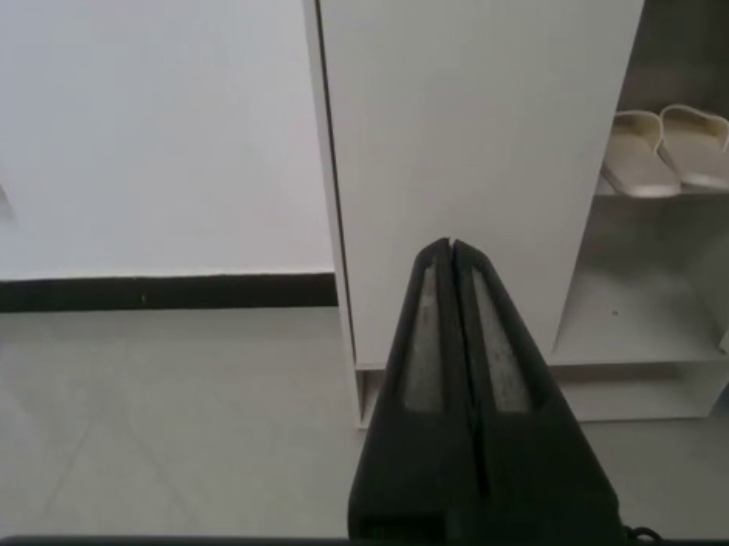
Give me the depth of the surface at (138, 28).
74.5 centimetres.
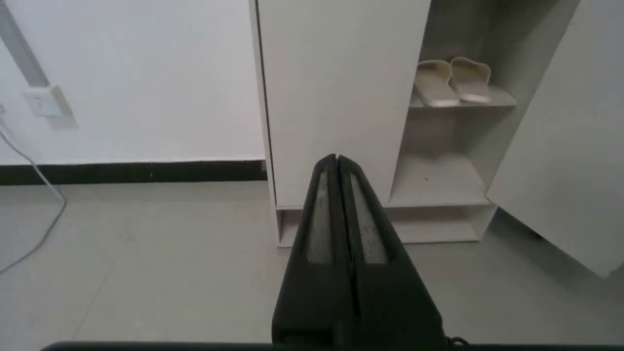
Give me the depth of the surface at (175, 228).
95.0 centimetres.
